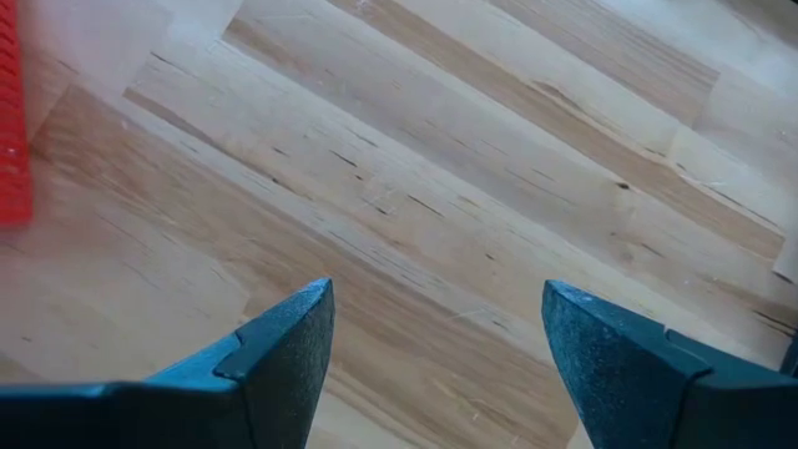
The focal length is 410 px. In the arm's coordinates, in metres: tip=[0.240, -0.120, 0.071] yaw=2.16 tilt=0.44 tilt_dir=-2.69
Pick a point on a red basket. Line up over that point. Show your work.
Red basket: pixel (15, 172)
Going straight down, the gripper lands at: (416, 278)
Error right in the picture ≈ -0.170 m
Error up in the picture ≈ 0.044 m
Picture right, in the arm's axes = (cos(yaw), sin(yaw)) = (cos(2.16), sin(2.16)) = (-0.556, 0.831)
Picture up, in the arm's axes = (-sin(yaw), cos(yaw)) = (-0.831, -0.556)
Move = error right × picture right + error up × picture up = -0.170 × (-0.556, 0.831) + 0.044 × (-0.831, -0.556) = (0.058, -0.166) m
New position = tip + move = (0.240, -0.120) + (0.058, -0.166) = (0.298, -0.286) m
Distance to move = √(0.058² + (-0.166)²) = 0.176 m
Lined up to begin with (within 0.02 m)? 0.176 ≥ 0.02, so no
